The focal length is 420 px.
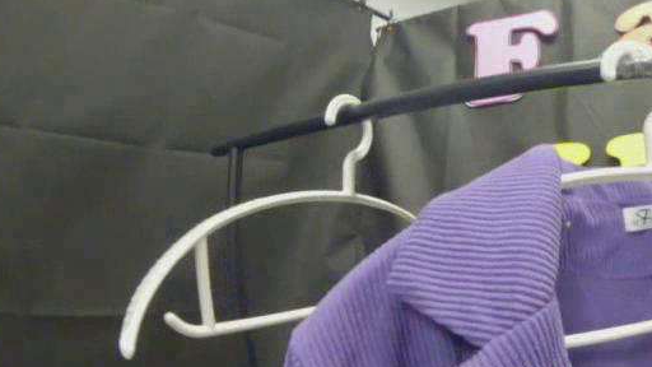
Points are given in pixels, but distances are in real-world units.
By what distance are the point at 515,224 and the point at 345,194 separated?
0.210 metres

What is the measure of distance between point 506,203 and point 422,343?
8.0 centimetres

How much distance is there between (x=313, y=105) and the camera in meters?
1.176

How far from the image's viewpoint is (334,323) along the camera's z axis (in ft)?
0.560

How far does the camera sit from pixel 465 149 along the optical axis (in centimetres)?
99.4

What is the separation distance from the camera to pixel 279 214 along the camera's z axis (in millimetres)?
1034

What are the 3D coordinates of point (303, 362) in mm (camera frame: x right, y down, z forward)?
(-17, 86, 164)

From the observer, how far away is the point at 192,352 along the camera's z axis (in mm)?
846

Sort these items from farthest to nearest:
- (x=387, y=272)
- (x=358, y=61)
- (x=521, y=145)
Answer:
(x=358, y=61), (x=521, y=145), (x=387, y=272)

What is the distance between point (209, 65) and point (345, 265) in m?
0.691

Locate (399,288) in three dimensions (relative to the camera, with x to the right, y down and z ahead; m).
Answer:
(0.027, 0.048, 0.158)

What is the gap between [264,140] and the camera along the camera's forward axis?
1.496 ft

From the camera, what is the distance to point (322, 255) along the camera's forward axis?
1.068m

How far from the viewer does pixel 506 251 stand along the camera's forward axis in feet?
0.469

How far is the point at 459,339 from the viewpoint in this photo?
0.508 ft

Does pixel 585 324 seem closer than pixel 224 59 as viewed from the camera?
Yes

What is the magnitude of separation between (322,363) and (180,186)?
814 millimetres

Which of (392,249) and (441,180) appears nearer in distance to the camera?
(392,249)

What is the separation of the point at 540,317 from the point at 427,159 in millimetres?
971

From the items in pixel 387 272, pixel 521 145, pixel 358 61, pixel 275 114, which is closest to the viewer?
pixel 387 272

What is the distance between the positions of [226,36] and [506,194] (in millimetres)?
1058

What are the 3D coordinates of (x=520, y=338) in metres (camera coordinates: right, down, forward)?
(0.063, 0.063, 0.122)
